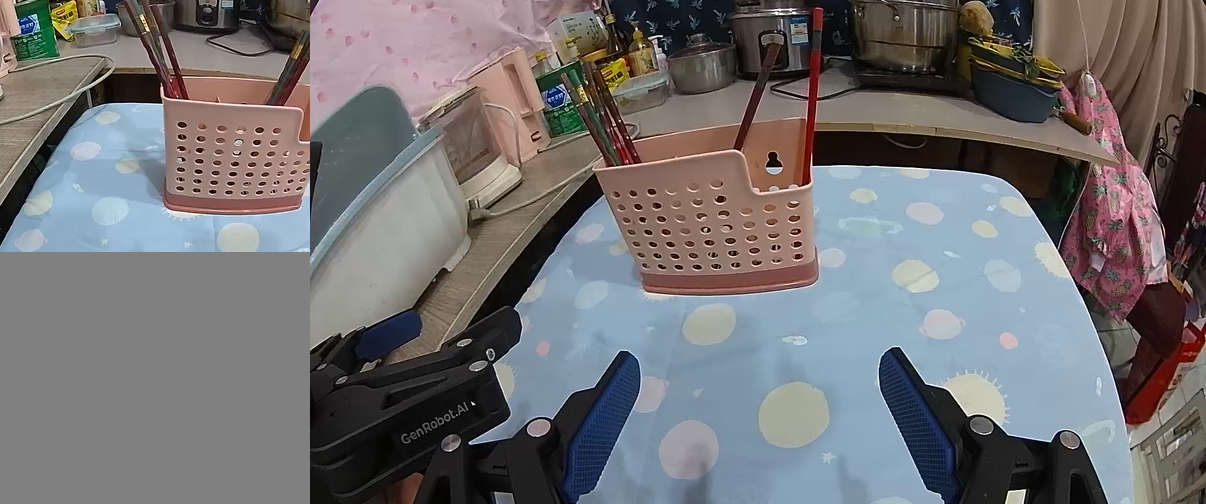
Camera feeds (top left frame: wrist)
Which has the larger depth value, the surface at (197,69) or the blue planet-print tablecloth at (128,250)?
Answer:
the surface at (197,69)
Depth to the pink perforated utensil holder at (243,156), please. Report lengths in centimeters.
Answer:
about 26.8 cm
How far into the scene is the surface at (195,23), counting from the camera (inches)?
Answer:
about 33.0 in
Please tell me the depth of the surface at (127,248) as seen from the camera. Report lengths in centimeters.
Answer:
about 27.4 cm
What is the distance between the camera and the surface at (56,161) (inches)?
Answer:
about 15.9 in
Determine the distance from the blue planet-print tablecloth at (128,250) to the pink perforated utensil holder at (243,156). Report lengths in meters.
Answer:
about 0.158 m
